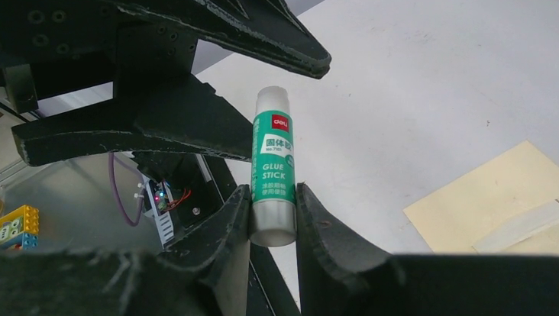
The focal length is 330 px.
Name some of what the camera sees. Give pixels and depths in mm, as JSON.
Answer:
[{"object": "glue stick", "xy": [273, 157], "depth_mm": 137}]

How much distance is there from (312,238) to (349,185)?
471 mm

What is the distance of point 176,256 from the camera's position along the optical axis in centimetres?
7.2

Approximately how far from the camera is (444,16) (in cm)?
67.5

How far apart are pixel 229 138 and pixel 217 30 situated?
0.210 ft

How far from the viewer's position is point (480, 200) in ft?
1.569

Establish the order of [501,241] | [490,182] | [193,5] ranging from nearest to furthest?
[193,5] → [501,241] → [490,182]

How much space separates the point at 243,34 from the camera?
0.126 metres

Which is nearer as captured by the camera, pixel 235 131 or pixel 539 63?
pixel 235 131

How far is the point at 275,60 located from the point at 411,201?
1.429 ft

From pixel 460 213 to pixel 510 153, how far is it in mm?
127

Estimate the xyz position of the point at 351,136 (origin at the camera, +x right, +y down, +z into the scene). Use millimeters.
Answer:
(129, -39, 592)

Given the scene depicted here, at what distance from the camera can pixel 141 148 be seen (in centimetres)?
16.9

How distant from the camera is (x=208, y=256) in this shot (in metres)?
0.072

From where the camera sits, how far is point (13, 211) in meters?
0.680

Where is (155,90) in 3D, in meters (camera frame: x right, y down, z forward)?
(-0.070, -0.038, 0.183)

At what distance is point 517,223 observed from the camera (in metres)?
0.451
